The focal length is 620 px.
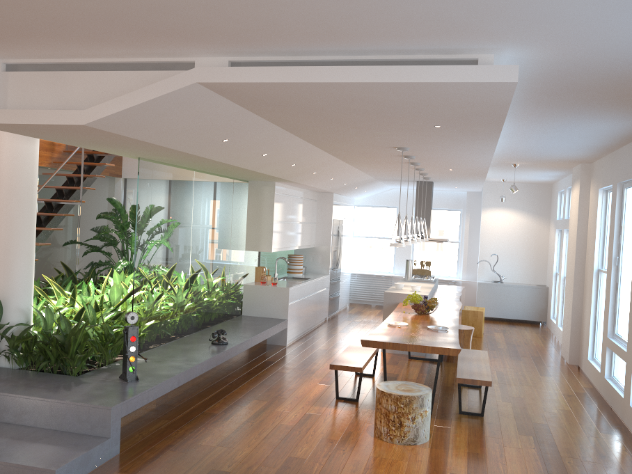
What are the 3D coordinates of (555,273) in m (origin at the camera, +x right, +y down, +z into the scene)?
(4.34, 0.67, 11.14)

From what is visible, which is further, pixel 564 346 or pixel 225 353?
pixel 564 346

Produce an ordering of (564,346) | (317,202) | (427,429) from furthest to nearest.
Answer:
1. (317,202)
2. (564,346)
3. (427,429)

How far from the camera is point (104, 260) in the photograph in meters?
9.64

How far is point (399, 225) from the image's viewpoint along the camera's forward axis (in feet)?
20.1

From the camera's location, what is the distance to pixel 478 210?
12.8 m

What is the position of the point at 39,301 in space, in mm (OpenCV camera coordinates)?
(-2988, 699, 6702)

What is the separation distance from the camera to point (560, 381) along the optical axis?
7.27 m

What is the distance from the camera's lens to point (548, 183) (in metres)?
11.8

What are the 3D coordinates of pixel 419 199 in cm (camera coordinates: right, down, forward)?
(176, -64, 1051)

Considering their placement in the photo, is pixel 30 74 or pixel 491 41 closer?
pixel 491 41

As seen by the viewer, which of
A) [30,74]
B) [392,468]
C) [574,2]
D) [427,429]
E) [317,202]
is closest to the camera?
[574,2]

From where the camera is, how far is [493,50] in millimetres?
3272

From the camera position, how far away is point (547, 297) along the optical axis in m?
11.6

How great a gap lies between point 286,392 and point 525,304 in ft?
22.9

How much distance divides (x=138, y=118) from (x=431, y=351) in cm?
314

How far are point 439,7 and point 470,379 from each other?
383cm

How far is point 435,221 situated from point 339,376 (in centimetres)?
688

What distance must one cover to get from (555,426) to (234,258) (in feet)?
14.8

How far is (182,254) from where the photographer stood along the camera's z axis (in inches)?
269

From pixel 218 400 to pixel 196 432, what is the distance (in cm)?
90

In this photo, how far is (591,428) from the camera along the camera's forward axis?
5573mm

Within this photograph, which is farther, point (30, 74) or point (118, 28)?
point (30, 74)
